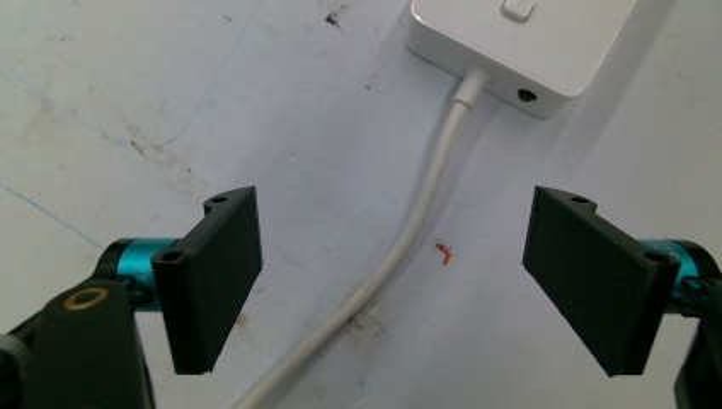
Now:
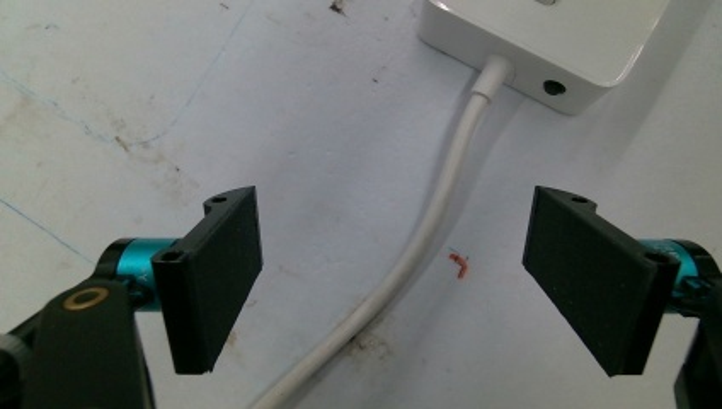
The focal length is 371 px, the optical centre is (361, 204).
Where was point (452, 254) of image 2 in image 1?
[437, 244]
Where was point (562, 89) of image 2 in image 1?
[534, 97]
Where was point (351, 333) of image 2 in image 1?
[349, 315]
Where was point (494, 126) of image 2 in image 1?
[475, 129]
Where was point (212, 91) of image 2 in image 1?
[218, 98]
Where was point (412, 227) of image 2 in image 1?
[402, 220]
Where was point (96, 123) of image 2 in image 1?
[112, 129]
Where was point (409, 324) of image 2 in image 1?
[400, 306]
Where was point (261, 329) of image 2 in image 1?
[269, 313]
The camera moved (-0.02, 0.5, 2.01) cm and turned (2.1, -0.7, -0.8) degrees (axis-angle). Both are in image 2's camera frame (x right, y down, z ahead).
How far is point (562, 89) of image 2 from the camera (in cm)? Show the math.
In image 1: (534, 97)
Lens distortion: small
Corrected for the turn = (534, 97) rotated by (-2.1, 0.7, 0.8) degrees = (539, 113)
Disparity in y = 113 - 89 = 24 px
Pixels from centre = 113 - 204 = -91 px
Depth = (focal length * move down - pixels from centre * move ahead) / disparity = (371 * 0.5 - (-91) * 2.01) / 24 = (185.5 - (-182.91)) / 24 = 368.41 / 24 = 15.4 cm
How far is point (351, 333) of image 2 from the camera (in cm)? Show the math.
In image 1: (349, 315)
Lens distortion: small
Corrected for the turn = (349, 315) rotated by (-2.1, 0.7, 0.8) degrees = (352, 330)
Disparity in y = 330 - 333 = -3 px, too small to triangulate
Depth by eye ~ 16.2 cm
